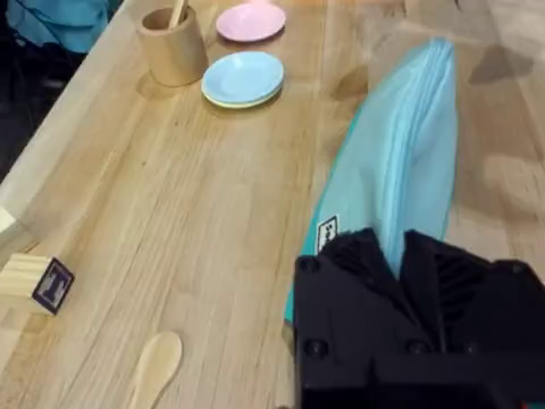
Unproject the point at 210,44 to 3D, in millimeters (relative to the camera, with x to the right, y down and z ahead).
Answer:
(-69, -179, 468)

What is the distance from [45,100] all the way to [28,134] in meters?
0.217

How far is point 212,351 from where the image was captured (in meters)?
0.253

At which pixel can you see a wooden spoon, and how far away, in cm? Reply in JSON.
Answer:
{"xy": [154, 364], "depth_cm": 25.0}

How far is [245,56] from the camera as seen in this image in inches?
16.53

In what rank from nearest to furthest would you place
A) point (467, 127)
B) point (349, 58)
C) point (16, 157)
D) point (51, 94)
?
point (467, 127)
point (349, 58)
point (16, 157)
point (51, 94)

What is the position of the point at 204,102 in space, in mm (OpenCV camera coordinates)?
(-65, -98, 405)

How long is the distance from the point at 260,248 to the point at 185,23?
0.761 feet

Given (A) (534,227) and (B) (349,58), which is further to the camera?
(B) (349,58)

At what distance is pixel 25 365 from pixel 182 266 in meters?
0.111

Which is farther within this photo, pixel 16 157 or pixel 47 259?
pixel 16 157

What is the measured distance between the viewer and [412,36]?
0.439 metres

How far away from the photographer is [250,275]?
0.928 feet

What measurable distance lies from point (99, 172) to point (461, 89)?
334 mm

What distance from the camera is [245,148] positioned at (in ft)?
1.183

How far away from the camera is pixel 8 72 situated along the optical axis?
2094 millimetres

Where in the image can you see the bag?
(404, 159)

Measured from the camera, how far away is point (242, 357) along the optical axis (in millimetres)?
249

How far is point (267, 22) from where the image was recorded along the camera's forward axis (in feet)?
1.555
